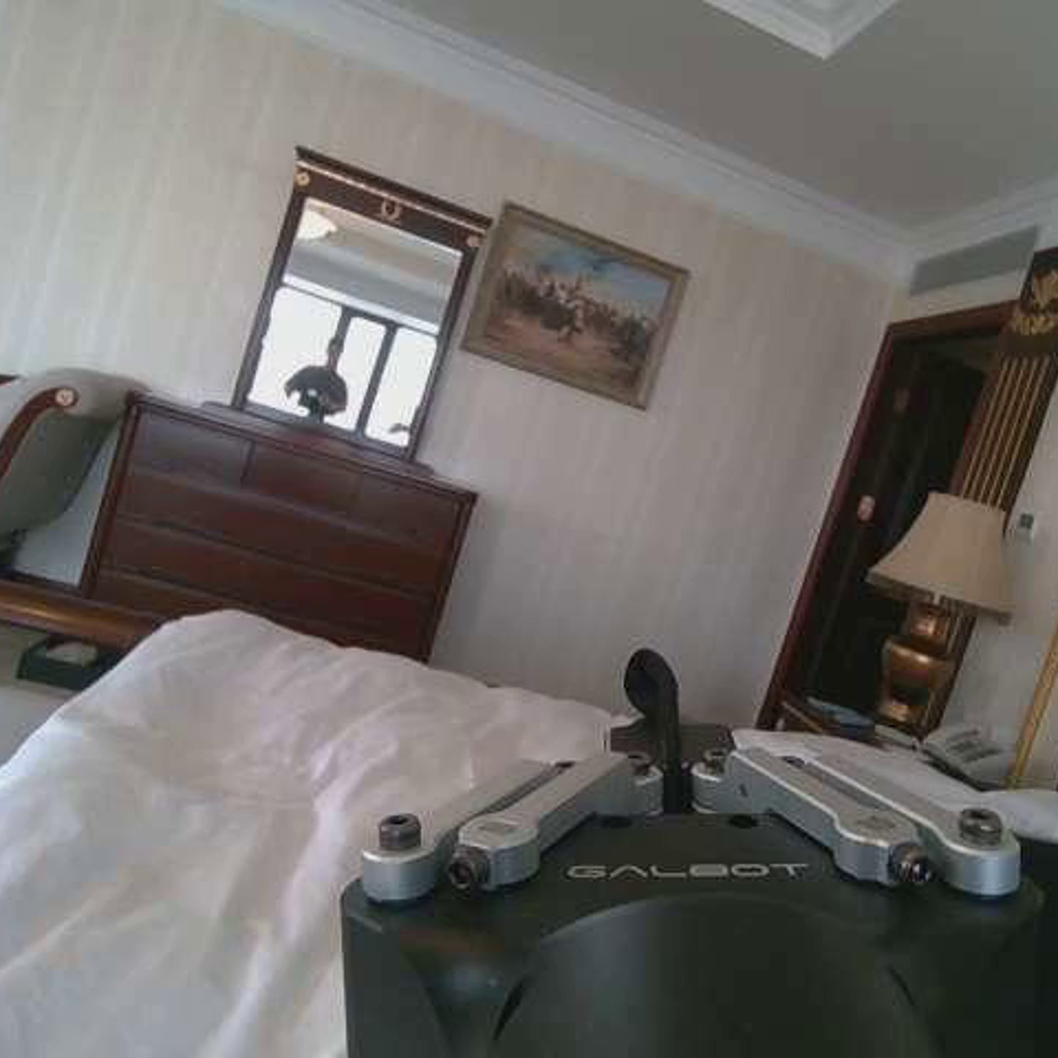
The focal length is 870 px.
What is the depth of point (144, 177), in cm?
309.8
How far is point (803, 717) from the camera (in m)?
2.518
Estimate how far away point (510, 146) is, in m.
3.396
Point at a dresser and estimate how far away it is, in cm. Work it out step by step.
Pixel: (230, 508)
Edges: (107, 490), (451, 578)
Span in the image = sqrt((451 - 107)^2 + (578 - 490)^2) = 355 px
Actual span: about 113.2 cm
Depth = focal length * actual span / span in the image = 870 * 113.2 / 355 = 277.4 cm
